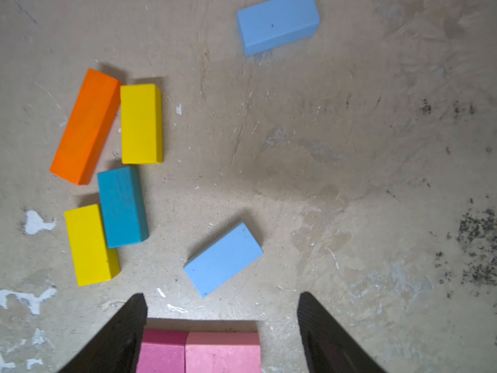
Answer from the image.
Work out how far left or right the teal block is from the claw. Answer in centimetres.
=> left 8.1 cm
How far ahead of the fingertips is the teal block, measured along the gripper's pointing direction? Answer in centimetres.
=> 8.4 cm
